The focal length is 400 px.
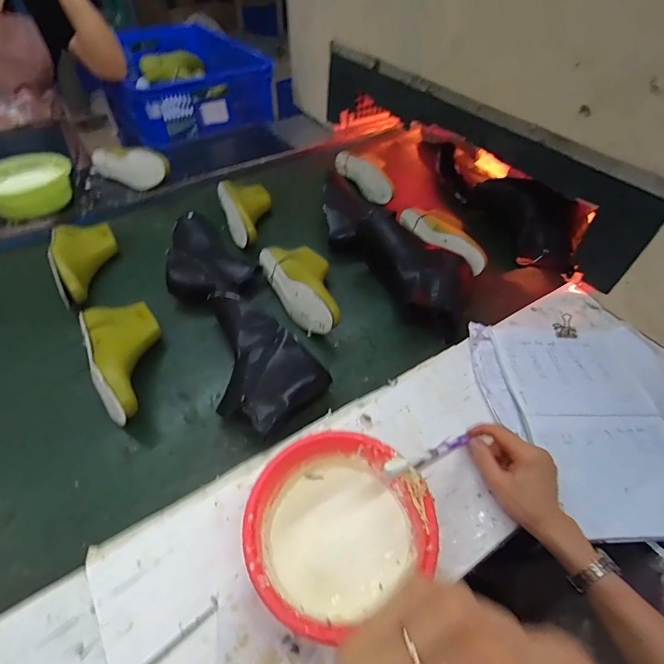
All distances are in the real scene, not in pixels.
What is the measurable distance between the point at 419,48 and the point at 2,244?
1.018 m

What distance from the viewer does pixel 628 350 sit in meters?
0.647

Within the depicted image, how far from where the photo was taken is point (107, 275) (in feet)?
2.627

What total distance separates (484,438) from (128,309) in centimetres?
59.3

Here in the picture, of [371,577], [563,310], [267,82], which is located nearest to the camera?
[371,577]

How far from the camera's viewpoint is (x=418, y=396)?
58.3cm

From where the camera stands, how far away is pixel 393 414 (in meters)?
0.561

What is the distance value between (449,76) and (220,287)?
702 mm

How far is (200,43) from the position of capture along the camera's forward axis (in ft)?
5.650

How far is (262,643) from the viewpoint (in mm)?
389

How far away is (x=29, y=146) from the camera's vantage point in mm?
1050

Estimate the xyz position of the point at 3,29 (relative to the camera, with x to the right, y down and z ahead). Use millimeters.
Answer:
(-751, -691, 907)

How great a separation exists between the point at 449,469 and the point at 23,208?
0.975 meters

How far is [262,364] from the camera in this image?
580mm

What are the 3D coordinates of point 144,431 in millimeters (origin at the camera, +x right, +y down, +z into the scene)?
(-272, 145, 575)

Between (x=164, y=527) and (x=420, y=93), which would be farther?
(x=420, y=93)

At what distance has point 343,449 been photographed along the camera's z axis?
47.0cm

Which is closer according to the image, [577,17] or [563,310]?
[577,17]

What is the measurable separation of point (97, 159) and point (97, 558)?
0.934 metres

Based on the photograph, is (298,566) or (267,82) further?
(267,82)

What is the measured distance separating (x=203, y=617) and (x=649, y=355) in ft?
2.405

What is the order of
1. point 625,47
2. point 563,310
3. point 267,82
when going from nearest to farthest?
point 625,47 → point 563,310 → point 267,82

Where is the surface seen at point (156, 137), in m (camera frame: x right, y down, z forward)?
(-0.498, -0.555, 1.129)
